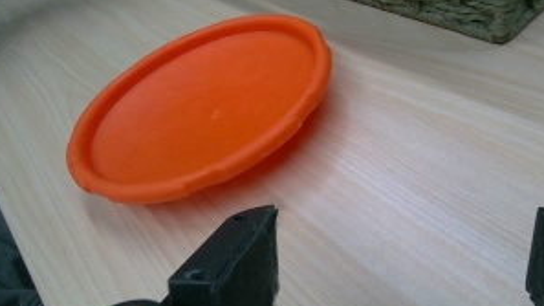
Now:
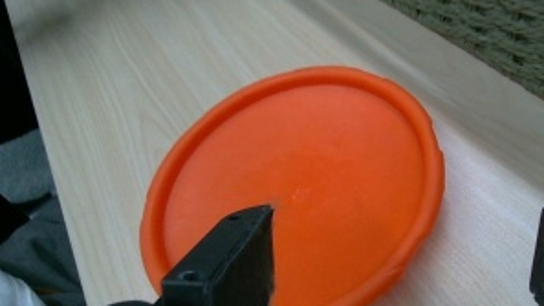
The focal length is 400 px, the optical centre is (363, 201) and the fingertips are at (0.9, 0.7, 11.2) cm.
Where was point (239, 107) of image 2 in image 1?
[157, 64]
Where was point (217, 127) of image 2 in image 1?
[137, 82]
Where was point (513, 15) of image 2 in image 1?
out of view
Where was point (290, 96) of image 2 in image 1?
[204, 47]
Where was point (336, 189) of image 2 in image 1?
[248, 103]
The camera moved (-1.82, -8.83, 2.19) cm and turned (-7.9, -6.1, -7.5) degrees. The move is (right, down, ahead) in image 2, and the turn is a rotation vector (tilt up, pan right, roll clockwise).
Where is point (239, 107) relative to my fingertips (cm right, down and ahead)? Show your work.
Match in image 1: (157, 64)
Lens distortion: small
Corrected for the turn = (157, 64) rotated by (7.9, 6.1, 7.5) degrees = (220, -17)
Shift in y = -17 - 107 = -124 px
Pixels from centre = -17 - 201 = -218 px
Depth = (focal length · move down - pixels from centre · move ahead) / shift = (400 · (-8.83) - (-218) · 2.19) / (-124) = (-3532 - (-477.42)) / (-124) = -3054.58 / (-124) = 24.6 cm
Right of the camera = (x - centre x) · depth / focal length = (239 - 363) · 24.6 / 400 = -7.6 cm
Down from the camera = (y - centre y) · depth / focal length = (107 - 201) · 24.6 / 400 = -5.8 cm
From the fingertips = (right, down, depth) - fingertips = (-7.6, -5.8, 24.6) - (0.9, 0.7, 11.2) = (-8.5, -6.5, 13.4) cm
If I closed now, would that point be between the fingertips? no
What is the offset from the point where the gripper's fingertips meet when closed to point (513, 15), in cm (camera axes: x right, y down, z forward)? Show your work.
Match in image 1: out of view, so can't triangulate
Depth ≈ 18.6 cm
Right of the camera = (x - centre x) · depth / focal length = (513 - 363) · 18.6 / 400 = 7.0 cm
Down from the camera = (y - centre y) · depth / focal length = (15 - 201) · 18.6 / 400 = -8.6 cm
From the fingertips = (right, down, depth) - fingertips = (7.0, -8.6, 18.6) - (0.9, 0.7, 11.2) = (6.1, -9.3, 7.4) cm
If I closed now, would that point be between the fingertips? no
